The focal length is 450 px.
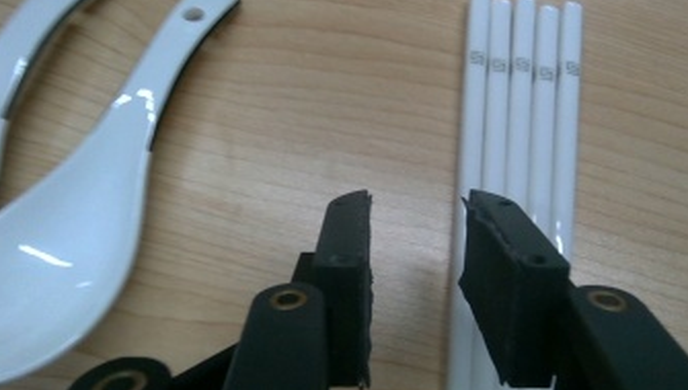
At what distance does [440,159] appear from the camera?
0.142 m

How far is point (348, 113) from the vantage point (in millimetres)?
148

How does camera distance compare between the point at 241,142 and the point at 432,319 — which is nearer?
the point at 432,319

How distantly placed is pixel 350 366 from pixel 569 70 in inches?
4.92

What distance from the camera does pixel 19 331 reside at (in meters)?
0.109

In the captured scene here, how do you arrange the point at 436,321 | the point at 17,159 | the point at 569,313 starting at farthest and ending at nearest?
the point at 17,159, the point at 436,321, the point at 569,313

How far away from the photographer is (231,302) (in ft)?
0.419

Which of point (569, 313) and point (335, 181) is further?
point (335, 181)

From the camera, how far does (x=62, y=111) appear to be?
0.151 metres

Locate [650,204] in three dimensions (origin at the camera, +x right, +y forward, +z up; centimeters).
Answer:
(9.7, 13.4, -0.3)

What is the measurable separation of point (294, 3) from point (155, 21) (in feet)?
0.162

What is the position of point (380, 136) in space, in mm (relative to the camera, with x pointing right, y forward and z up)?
(12, 145, 19)

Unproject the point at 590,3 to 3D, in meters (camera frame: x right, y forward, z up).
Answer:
(0.095, 0.164, 0.074)

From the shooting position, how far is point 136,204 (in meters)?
0.126

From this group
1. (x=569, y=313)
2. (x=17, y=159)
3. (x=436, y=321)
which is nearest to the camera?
(x=569, y=313)

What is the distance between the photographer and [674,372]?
0.050 m

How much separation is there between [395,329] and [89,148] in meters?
0.101

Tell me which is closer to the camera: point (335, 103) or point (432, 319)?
point (432, 319)

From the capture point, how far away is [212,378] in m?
0.066

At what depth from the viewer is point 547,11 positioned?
0.154 m

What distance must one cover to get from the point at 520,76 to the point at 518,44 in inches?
0.53

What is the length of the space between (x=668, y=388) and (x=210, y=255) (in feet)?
0.373
